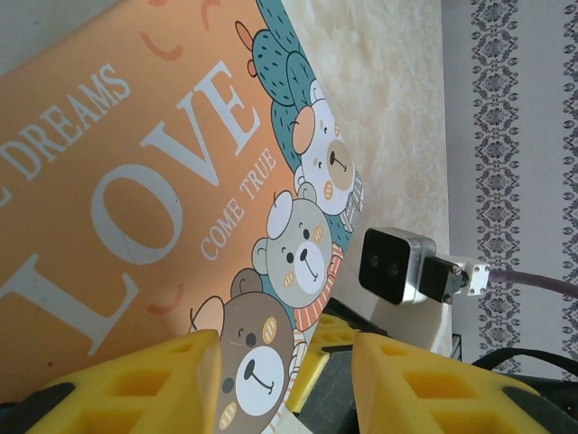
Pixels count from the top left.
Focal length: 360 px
the LOVE box at (136, 181) z distance from camera ... 8.6 centimetres
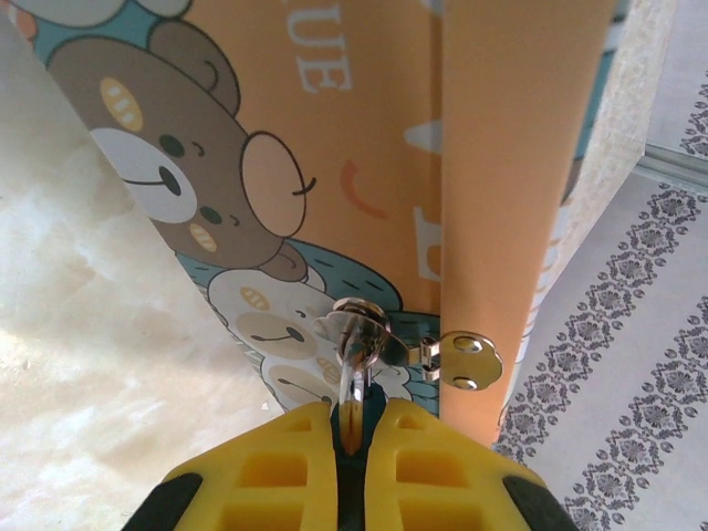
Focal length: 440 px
the cartoon-printed box at (332, 133) z distance from camera ... 6.0 centimetres
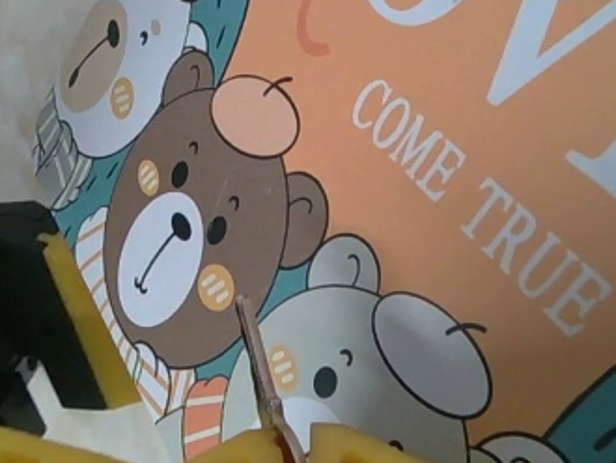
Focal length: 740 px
the point at (581, 359) z distance from camera ... 7.9 centimetres
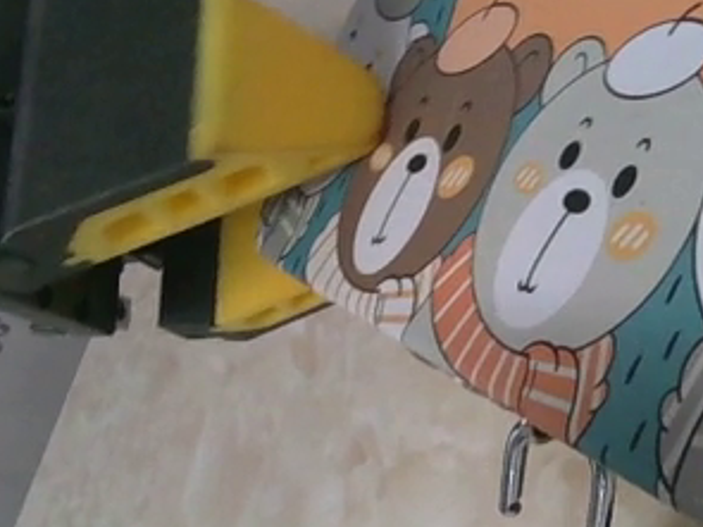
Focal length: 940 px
the point at (98, 106) z distance from camera ... 16.8 centimetres
